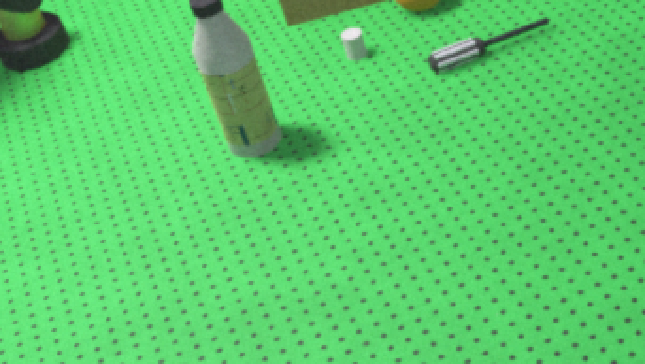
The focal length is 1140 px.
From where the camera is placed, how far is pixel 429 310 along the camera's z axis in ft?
3.081

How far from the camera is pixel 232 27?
109.4 cm

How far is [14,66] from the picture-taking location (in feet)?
4.619

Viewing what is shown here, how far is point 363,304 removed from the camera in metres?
0.964

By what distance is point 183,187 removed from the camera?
115.4cm

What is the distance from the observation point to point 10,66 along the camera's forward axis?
1.411 meters

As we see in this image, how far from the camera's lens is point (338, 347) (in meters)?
0.932
